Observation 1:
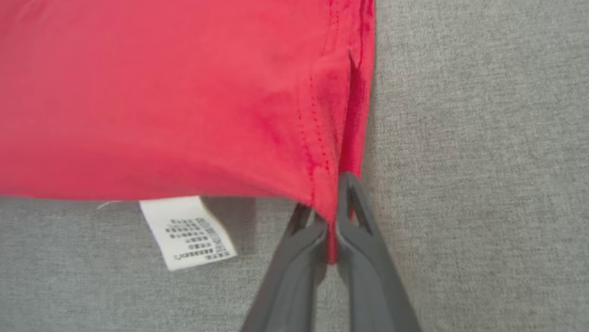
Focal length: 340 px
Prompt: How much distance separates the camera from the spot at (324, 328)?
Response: 4.6 in.

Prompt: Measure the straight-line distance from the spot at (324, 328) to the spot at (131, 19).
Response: 7.5 in.

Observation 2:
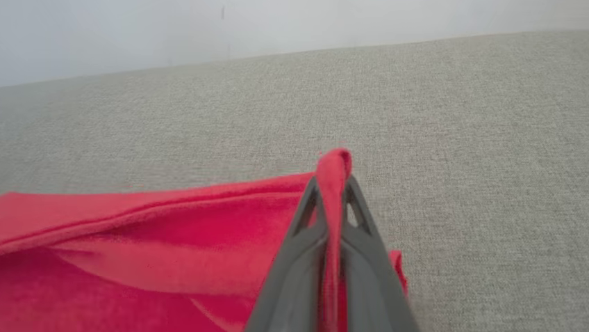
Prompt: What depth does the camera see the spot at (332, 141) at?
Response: 8.9 in.

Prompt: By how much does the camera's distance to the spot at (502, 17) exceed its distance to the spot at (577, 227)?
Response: 11.3 in.

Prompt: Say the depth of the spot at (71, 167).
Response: 10.3 in.

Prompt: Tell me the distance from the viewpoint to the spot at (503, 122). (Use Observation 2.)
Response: 8.3 in.

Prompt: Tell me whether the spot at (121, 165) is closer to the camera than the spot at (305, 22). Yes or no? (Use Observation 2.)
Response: Yes.

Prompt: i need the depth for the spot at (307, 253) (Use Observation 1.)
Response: 3.0 in.

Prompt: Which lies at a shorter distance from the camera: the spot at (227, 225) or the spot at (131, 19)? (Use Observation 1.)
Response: The spot at (227, 225).

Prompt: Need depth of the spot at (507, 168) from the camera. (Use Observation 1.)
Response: 4.3 in.

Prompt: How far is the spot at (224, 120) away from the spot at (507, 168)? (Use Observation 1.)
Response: 4.4 in.

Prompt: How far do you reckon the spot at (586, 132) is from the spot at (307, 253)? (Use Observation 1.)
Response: 4.1 in.

